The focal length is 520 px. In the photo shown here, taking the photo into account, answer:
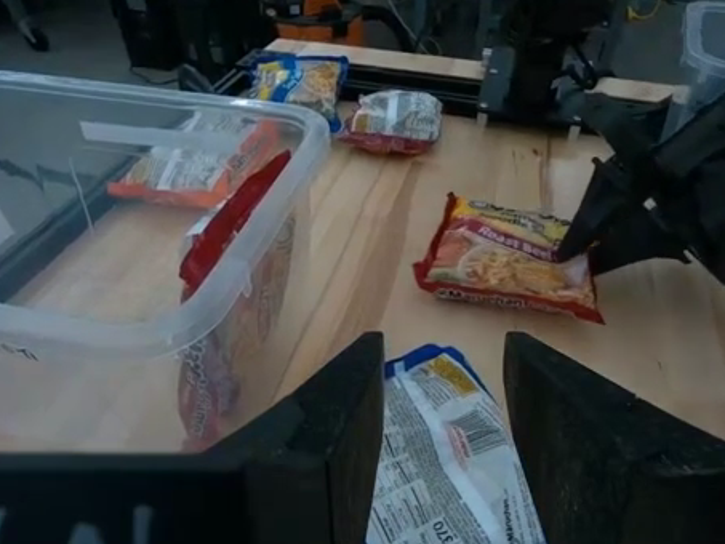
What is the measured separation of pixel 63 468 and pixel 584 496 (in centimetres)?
6.2

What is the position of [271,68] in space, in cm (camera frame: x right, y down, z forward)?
(-10.8, -24.4, 62.8)

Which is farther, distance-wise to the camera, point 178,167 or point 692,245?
point 178,167

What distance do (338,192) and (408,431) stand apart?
28.0 centimetres

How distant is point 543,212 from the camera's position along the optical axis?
477 millimetres

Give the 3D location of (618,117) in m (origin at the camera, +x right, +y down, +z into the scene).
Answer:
(0.157, -0.095, 0.305)

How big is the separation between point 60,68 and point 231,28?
1.118m

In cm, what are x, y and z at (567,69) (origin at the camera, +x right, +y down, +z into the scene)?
(23.6, -23.3, 57.5)

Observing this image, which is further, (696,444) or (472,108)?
(472,108)

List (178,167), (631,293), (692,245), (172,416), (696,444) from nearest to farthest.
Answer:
(696,444) < (172,416) < (692,245) < (631,293) < (178,167)

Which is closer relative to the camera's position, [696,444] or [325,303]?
[696,444]

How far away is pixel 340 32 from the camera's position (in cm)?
219.7

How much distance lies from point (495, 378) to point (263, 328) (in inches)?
6.10

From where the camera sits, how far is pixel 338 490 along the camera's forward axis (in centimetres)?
6.3

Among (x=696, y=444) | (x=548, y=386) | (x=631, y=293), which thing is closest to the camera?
(x=696, y=444)

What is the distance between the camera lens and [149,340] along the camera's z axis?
18.2 centimetres

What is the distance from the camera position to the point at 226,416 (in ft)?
0.935

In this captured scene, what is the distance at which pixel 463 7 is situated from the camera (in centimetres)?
329.7

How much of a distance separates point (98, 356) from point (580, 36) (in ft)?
1.818

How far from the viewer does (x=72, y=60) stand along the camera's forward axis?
2.925 metres

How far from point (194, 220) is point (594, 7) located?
43.8 centimetres

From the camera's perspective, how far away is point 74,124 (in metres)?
0.353

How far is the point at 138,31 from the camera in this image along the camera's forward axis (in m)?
2.743
